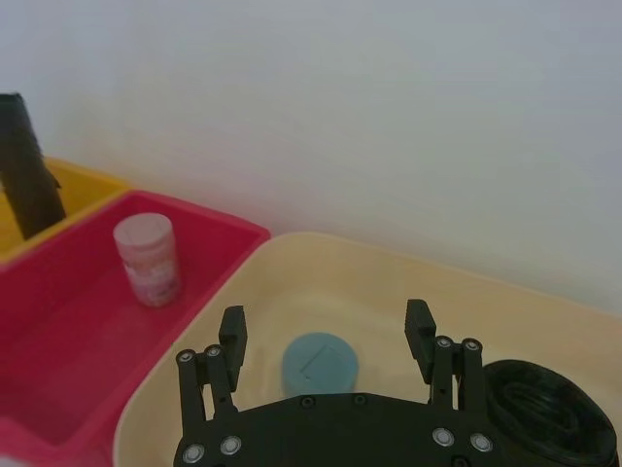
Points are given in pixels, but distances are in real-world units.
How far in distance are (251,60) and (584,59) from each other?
259 millimetres

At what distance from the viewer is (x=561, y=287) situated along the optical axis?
0.34 meters

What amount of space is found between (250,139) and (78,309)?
236 mm

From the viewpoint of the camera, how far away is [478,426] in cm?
10.2

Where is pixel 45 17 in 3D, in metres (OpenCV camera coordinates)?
(-0.294, -0.237, 0.416)

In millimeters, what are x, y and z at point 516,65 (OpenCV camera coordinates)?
(139, -115, 259)

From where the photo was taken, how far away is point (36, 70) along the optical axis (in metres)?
0.46

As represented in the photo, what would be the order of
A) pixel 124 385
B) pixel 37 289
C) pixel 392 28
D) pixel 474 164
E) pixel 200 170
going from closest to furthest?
pixel 124 385
pixel 392 28
pixel 474 164
pixel 37 289
pixel 200 170

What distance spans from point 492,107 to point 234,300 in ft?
0.81

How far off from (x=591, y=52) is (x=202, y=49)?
315 mm

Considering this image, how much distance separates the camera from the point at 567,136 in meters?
0.27

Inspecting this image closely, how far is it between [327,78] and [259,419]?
28.7 centimetres

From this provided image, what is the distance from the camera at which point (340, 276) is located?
0.37m

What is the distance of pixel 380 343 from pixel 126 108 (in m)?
0.38

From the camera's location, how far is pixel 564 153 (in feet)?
0.91

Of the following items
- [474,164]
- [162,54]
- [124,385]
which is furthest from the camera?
[162,54]

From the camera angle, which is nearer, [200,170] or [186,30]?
[186,30]

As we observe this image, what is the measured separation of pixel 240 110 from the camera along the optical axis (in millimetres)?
384

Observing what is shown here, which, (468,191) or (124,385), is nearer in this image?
(124,385)

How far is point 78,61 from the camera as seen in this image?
431 millimetres

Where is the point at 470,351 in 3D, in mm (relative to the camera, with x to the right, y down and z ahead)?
(61, 46, 147)

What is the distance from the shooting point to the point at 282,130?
376 mm

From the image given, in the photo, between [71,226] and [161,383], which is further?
[71,226]
